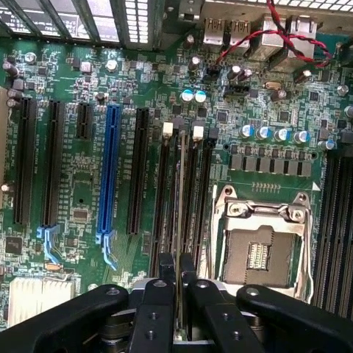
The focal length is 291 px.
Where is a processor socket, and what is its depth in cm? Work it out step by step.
Position in the image: (262, 246)
Edge pixels: (214, 238), (304, 245)
Span in the image = sqrt((304 - 214)^2 + (245 - 238)^2) = 90 px
True span: about 6.7 cm
Depth = focal length * true span / span in the image = 291 * 6.7 / 90 = 21.7 cm
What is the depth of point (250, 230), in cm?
21.2
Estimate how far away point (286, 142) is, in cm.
21.3
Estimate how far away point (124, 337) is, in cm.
9.9
